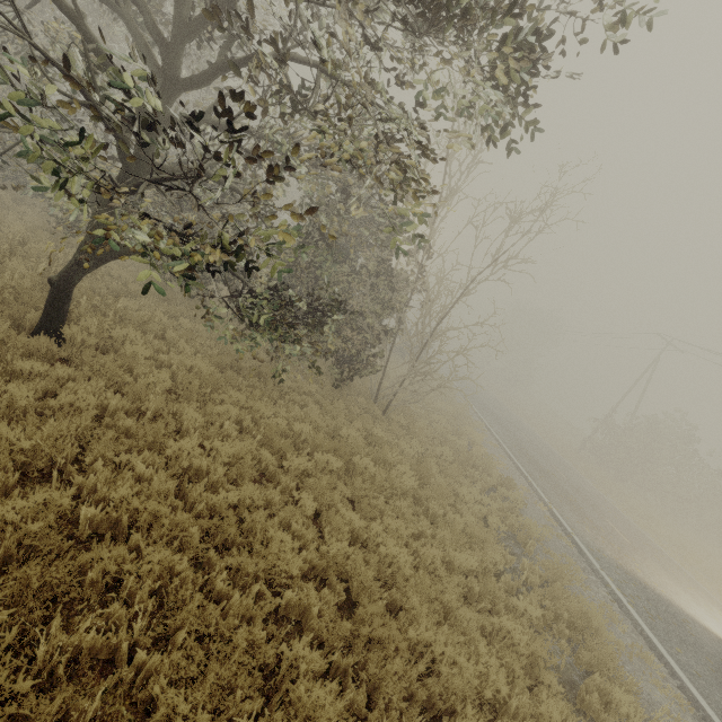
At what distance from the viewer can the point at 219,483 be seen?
5777 mm

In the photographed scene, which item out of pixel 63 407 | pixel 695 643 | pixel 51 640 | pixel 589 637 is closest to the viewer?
pixel 51 640

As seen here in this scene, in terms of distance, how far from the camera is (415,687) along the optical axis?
4.22 m

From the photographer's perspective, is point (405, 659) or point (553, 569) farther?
point (553, 569)

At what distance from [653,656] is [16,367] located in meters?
13.4

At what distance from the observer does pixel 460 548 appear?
7.36m

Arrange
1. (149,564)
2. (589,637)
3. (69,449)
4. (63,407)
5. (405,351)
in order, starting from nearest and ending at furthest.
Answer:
(149,564) → (69,449) → (63,407) → (589,637) → (405,351)

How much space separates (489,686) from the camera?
4.66m

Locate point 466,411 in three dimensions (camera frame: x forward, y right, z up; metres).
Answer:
(21.22, 6.20, -2.95)

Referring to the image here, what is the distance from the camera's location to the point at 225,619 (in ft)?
13.3

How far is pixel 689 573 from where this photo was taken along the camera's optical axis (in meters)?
15.7

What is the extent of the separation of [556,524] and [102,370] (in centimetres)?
1385

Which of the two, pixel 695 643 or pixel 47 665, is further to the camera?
pixel 695 643

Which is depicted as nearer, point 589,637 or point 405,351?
point 589,637

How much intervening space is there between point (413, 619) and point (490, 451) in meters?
12.9

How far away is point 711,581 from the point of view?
16.4 meters

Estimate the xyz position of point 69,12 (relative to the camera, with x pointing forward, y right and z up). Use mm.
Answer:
(5102, -4121, 4918)

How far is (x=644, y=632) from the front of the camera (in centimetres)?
835

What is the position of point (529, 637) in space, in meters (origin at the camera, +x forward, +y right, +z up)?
(5.58, 2.61, -4.28)

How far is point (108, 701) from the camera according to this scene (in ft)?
9.94

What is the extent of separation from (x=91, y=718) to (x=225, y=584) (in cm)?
148

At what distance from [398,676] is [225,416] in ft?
16.5

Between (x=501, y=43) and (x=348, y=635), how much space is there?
687 cm
